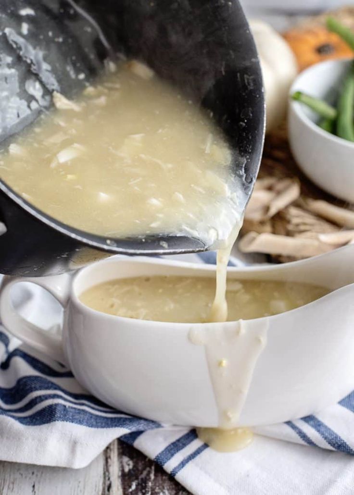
What's the distance from my viewpoint to the spot at (85, 82)? Reply in plain English.

Roughly 58.1 centimeters from the viewpoint.

The spot at (334, 95) or the spot at (147, 127), farther from camera? Reply in plain English.

Looks like the spot at (334, 95).

How far do you reckon the spot at (334, 95) is from the green bean at pixel (316, 105)? Reply in plain English.

They're about 5.5 centimeters apart.

Give me the range from the camera to the green bean at pixel (316, 105). Reply in plain English.

74.5 centimeters, roughly.

depth of the spot at (56, 111)
Reply in plain English.

Estimated at 56.3 centimeters.

Distance between the spot at (56, 111) and the spot at (85, 82) please
Reply in plain English.

I'd say 2.8 centimeters.

